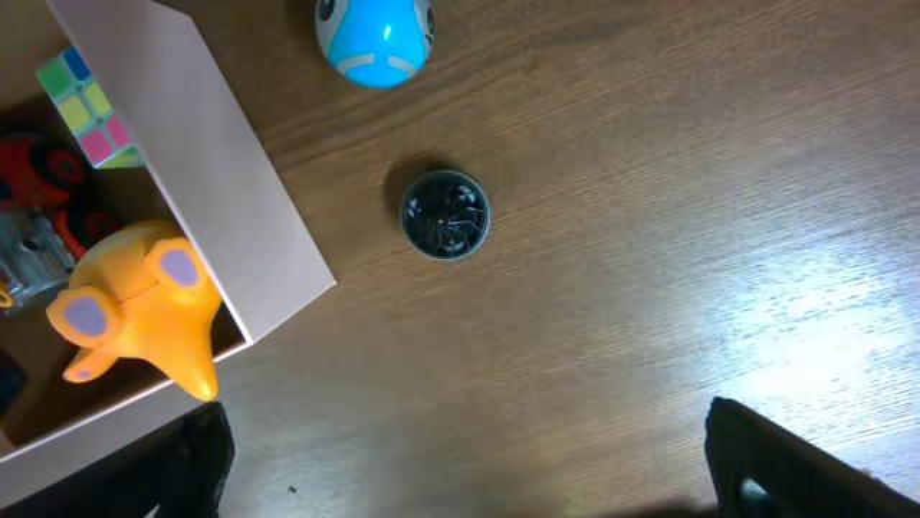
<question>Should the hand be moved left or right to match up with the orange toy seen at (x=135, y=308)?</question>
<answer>Left for the orange toy seen at (x=135, y=308).</answer>
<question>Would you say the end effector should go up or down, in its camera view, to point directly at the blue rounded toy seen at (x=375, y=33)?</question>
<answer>Up.</answer>
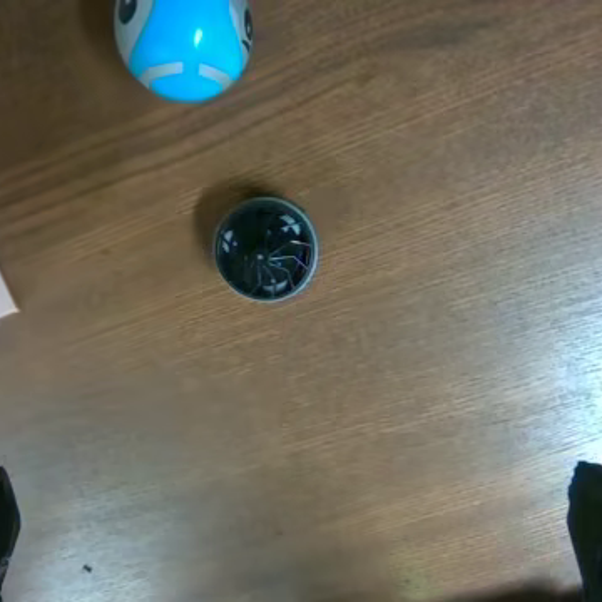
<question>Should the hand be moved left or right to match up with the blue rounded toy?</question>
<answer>Left for the blue rounded toy.</answer>
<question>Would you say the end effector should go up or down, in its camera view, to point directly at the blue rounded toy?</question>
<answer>Up.</answer>
